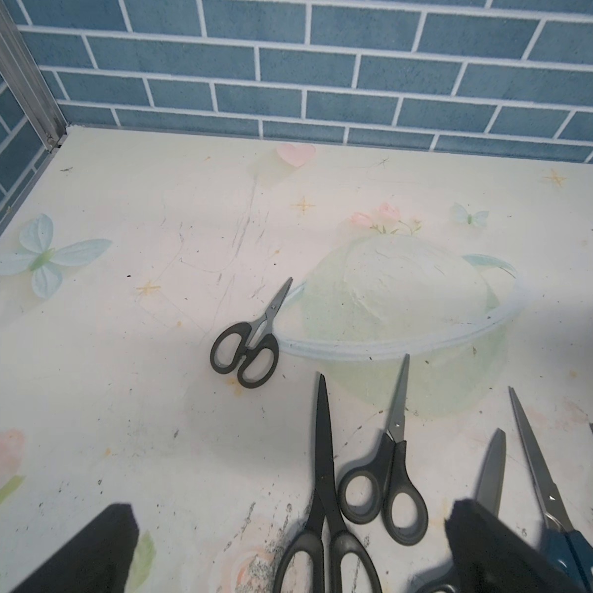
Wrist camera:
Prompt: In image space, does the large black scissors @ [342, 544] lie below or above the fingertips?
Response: The large black scissors @ [342, 544] appears below the fingertips in the image.

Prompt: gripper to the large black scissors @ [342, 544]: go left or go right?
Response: I'd say right.

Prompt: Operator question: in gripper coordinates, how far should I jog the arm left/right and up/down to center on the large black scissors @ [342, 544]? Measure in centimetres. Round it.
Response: It's 4 cm right and 14 cm down.

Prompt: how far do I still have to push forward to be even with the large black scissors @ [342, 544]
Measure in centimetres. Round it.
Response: The large black scissors @ [342, 544]: 7 cm.

